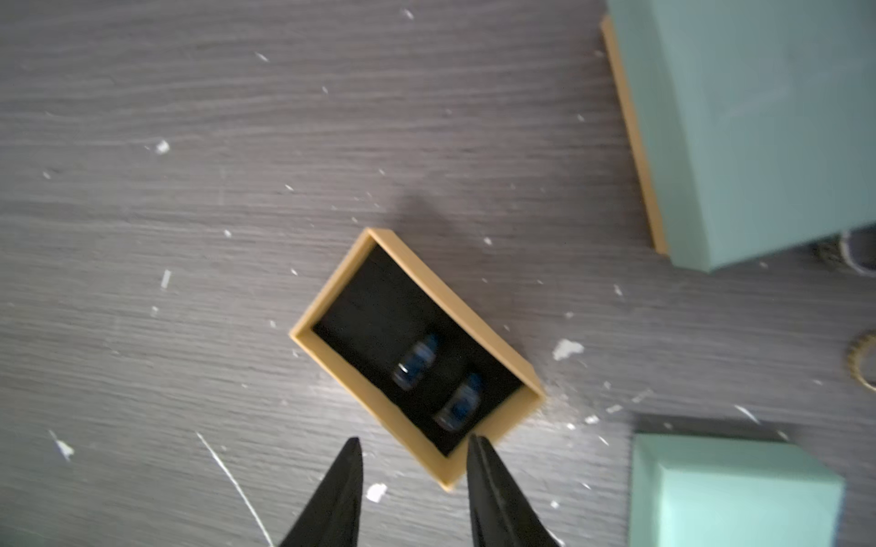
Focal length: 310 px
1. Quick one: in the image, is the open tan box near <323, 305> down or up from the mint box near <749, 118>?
down
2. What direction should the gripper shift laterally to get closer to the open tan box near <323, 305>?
left
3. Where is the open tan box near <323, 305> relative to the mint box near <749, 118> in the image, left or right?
left
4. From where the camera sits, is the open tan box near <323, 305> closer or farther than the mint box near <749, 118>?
farther
